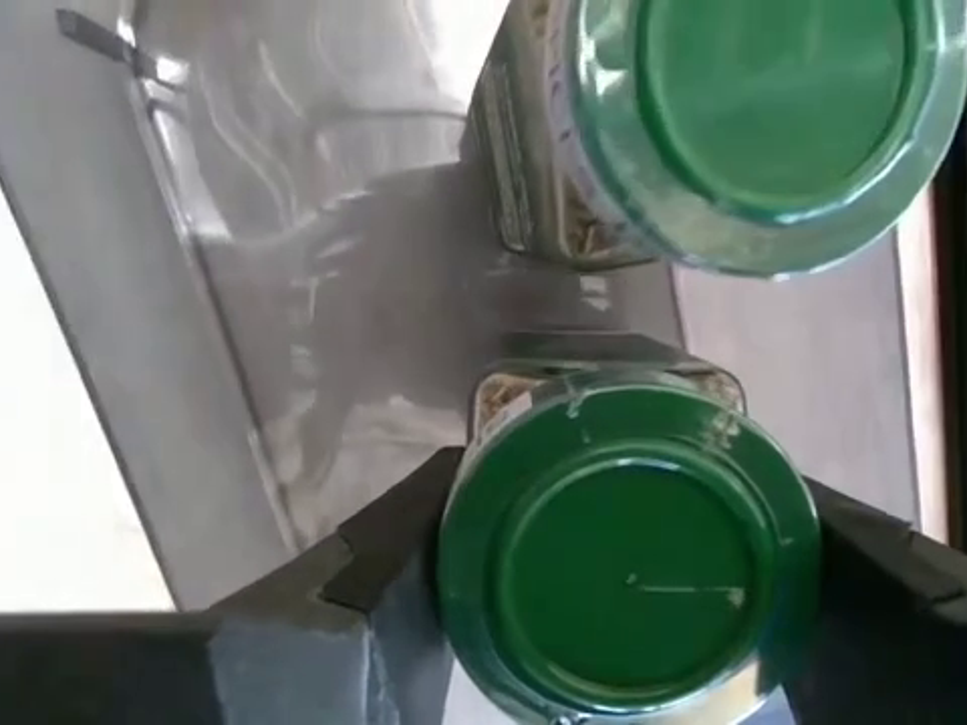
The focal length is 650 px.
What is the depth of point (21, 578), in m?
0.173
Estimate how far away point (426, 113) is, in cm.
16.6
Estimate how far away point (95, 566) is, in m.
0.176
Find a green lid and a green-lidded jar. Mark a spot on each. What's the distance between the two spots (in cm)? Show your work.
Green lid: at (784, 81), depth ≈ 6.7 cm
Green-lidded jar: at (627, 540), depth ≈ 7.4 cm
Gap in the image plane ≈ 5.2 cm
Depth gap = 7.4 − 6.7 = 0.7 cm
Straight-line distance = √(gap in the image plane² + depth gap²) = √(5.2² + 0.7²) = 5.2 cm
